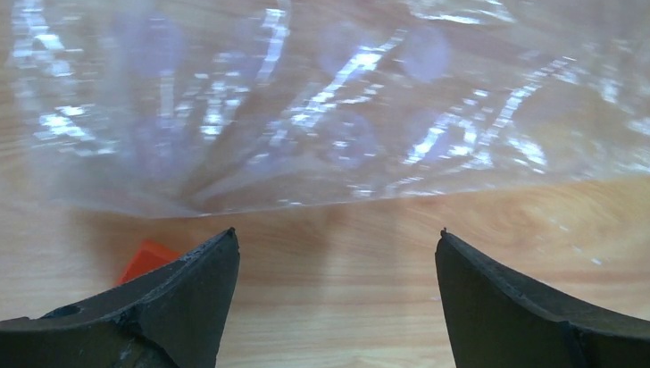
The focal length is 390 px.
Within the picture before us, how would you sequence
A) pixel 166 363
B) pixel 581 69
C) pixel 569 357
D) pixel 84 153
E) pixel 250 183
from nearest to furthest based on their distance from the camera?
pixel 569 357, pixel 166 363, pixel 84 153, pixel 250 183, pixel 581 69

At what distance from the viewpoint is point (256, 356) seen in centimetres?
17.2

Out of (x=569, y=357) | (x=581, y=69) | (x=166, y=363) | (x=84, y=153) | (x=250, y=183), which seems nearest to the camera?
(x=569, y=357)

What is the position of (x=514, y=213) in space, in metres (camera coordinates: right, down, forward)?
(0.119, 0.018, 0.235)

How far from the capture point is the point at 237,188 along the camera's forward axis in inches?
6.60

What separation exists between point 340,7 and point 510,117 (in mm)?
123

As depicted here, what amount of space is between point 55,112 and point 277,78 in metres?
0.085

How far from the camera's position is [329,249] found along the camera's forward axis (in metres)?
0.185

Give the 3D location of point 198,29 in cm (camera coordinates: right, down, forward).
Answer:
(-5.1, -6.3, 16.0)

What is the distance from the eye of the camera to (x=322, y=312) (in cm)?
18.5

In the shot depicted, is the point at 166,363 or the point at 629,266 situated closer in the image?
the point at 166,363

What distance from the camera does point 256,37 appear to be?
0.557 feet

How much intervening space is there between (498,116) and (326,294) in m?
0.146

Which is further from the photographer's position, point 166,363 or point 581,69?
point 581,69

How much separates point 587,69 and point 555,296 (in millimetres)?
241

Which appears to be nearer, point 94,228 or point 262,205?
point 94,228

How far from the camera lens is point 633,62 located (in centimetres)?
28.2

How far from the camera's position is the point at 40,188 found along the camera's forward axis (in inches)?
5.52

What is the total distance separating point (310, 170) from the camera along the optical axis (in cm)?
18.1

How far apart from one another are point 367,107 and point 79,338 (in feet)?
0.517

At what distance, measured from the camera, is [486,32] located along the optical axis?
222mm

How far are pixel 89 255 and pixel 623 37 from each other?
1.184 ft

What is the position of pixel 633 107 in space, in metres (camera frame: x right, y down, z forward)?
(0.236, -0.058, 0.283)
